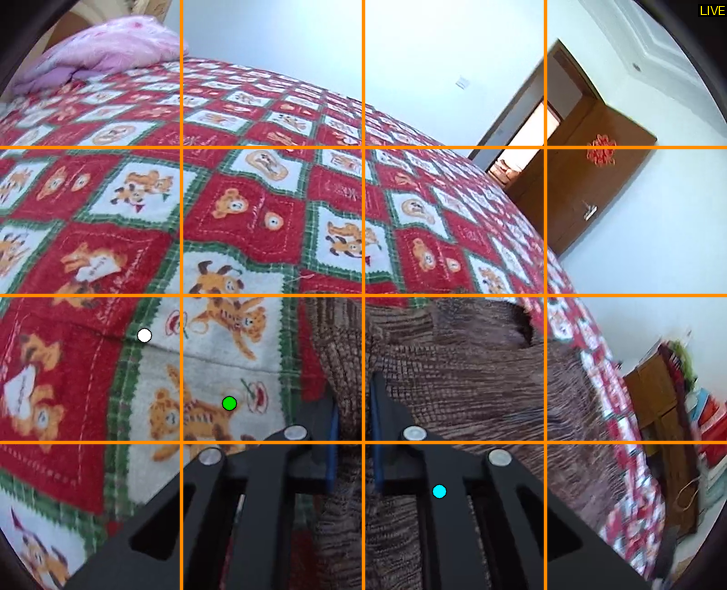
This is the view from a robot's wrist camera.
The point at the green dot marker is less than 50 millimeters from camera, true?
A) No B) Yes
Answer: A)
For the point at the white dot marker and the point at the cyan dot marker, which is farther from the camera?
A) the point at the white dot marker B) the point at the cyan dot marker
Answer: A)
